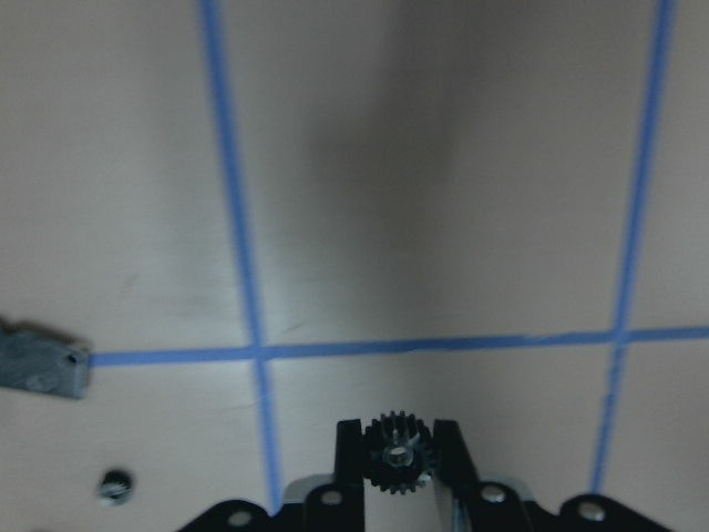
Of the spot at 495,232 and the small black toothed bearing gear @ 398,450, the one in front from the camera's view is the small black toothed bearing gear @ 398,450.
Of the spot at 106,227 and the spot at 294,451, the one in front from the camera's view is the spot at 106,227.
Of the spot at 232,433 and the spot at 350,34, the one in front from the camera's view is the spot at 350,34.
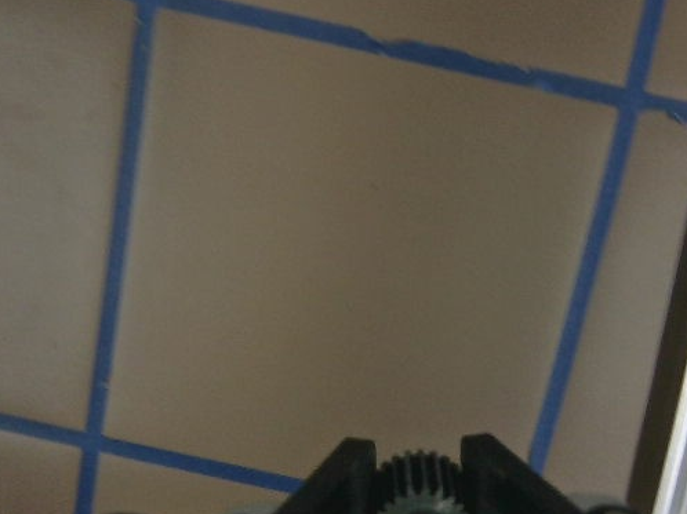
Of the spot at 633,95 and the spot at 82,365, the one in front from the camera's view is the spot at 633,95.
